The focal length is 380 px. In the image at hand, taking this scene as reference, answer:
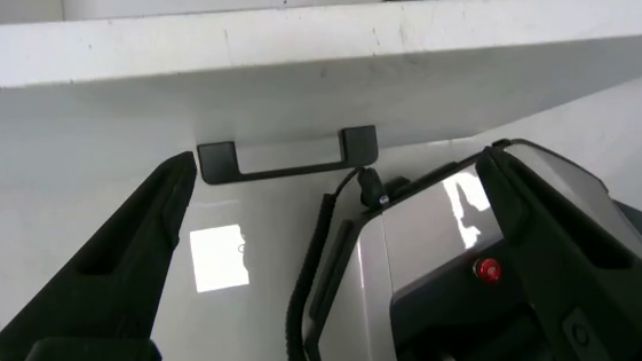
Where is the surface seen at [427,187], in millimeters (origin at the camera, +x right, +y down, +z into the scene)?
(125, 8, 442)

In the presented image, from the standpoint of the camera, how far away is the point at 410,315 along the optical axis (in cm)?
40.0

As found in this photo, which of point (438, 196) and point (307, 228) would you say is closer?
point (438, 196)

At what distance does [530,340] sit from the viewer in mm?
460

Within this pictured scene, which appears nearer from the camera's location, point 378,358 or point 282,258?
point 378,358

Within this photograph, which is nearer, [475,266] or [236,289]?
[475,266]

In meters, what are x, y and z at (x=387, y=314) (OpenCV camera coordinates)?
(0.070, 0.142, 0.393)

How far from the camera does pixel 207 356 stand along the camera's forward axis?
0.563m

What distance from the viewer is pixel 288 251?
0.592 meters

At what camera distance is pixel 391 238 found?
0.419 meters

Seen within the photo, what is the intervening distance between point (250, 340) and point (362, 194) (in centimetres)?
29.1

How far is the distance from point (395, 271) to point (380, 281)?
2.1 centimetres

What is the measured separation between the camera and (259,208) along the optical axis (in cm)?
59.9

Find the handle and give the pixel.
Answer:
(291,172)

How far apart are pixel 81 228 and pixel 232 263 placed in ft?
0.766

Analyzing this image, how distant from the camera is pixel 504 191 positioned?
4.26 inches

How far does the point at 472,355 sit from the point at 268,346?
0.300m

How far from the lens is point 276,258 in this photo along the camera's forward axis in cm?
58.7
